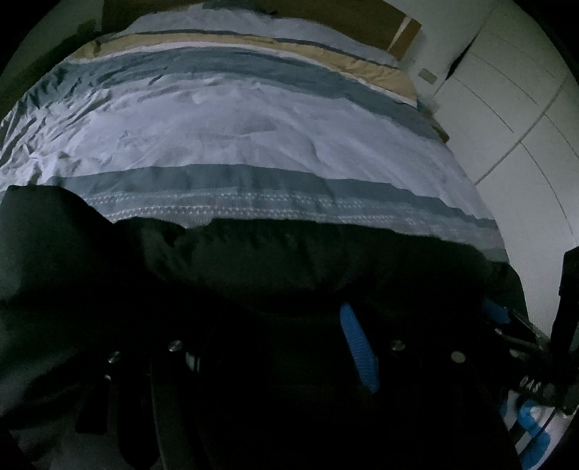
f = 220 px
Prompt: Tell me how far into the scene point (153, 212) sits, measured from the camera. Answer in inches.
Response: About 8.5in from the camera.

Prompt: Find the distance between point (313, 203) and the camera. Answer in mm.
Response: 292mm, roughly.

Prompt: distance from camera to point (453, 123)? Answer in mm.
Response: 1117mm.

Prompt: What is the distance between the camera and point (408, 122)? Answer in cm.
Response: Close to 62.4cm.

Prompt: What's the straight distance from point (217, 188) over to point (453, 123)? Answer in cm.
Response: Just about 176.5cm.

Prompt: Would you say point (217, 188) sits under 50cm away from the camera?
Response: yes

